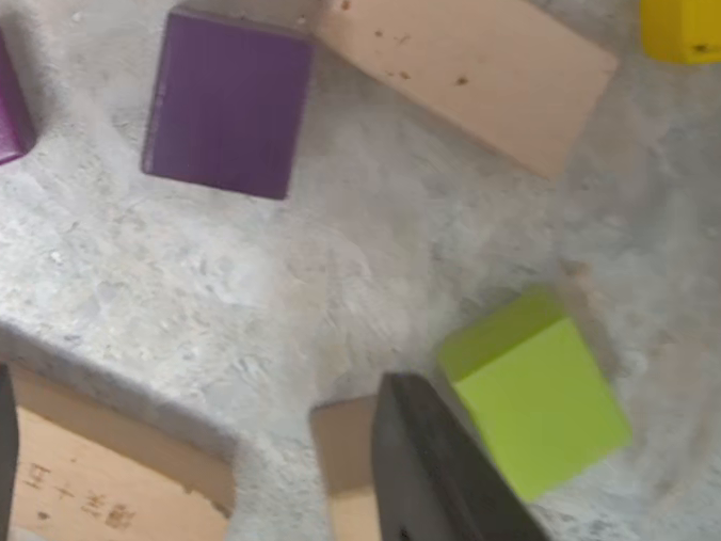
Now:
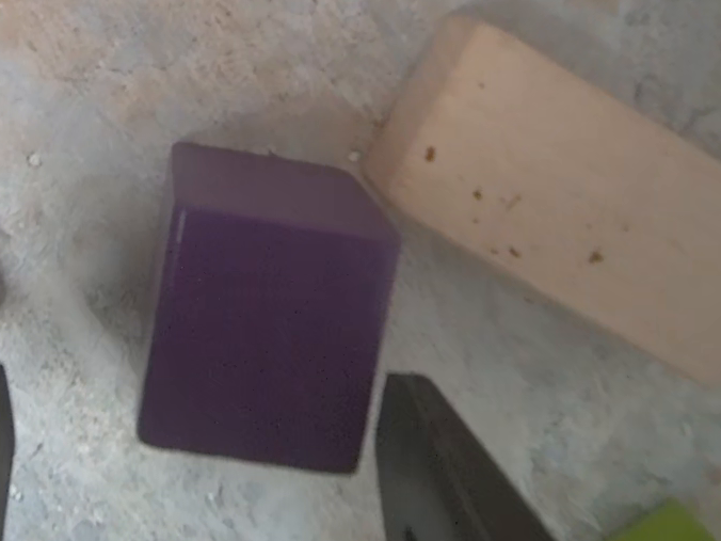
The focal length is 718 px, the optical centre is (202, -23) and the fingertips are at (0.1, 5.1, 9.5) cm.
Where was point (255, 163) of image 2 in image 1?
[229, 18]
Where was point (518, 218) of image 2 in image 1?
[407, 51]
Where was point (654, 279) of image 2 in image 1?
[504, 97]
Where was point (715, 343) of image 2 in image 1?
[550, 145]
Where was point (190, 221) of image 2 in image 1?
[174, 27]
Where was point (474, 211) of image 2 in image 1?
[376, 45]
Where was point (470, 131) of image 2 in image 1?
out of view
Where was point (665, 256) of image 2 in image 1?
[511, 81]
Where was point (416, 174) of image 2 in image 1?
[336, 18]
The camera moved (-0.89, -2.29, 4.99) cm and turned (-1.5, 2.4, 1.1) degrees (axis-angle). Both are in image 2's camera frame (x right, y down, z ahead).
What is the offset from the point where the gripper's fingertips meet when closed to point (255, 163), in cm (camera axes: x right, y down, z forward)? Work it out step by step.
Same point in image 1: (229, 18)
Lens distortion: small
With the camera's turn undone = (229, 18) rotated by (1.5, -2.4, -1.1) degrees = (199, -1)
Disparity in y = -1 - 163 = -164 px
Pixels from centre = -1 - (-23) = 22 px
Depth = (focal length · move down - pixels from centre · move ahead) / disparity = (718 · (-2.29) - 22 · 4.99) / (-164) = (-1644.22 - 109.78) / (-164) = -1754 / (-164) = 10.7 cm
Right of the camera ≈ 0.8 cm
Down from the camera ≈ 2.6 cm
From the fingertips = (right, down, depth) - fingertips = (0.8, 2.6, 10.7) - (0.1, 5.1, 9.5) = (0.7, -2.5, 1.2) cm
Would closing now pinch that exact spot? no
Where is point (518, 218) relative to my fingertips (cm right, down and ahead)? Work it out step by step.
Same point in image 1: (407, 51)
Lens distortion: small
With the camera's turn undone = (407, 51) rotated by (1.5, -2.4, -1.1) degrees = (376, 28)
Disparity in y = 28 - 218 = -190 px
Pixels from centre = 28 - (-23) = 51 px
Depth = (focal length · move down - pixels from centre · move ahead) / disparity = (718 · (-2.29) - 51 · 4.99) / (-190) = (-1644.22 - 254.49) / (-190) = -1898.71 / (-190) = 10.0 cm
Right of the camera ≈ 4.4 cm
Down from the camera ≈ 3.1 cm
From the fingertips = (right, down, depth) - fingertips = (4.4, 3.1, 10.0) - (0.1, 5.1, 9.5) = (4.3, -2.0, 0.5) cm
Would closing now pinch that exact spot? maybe
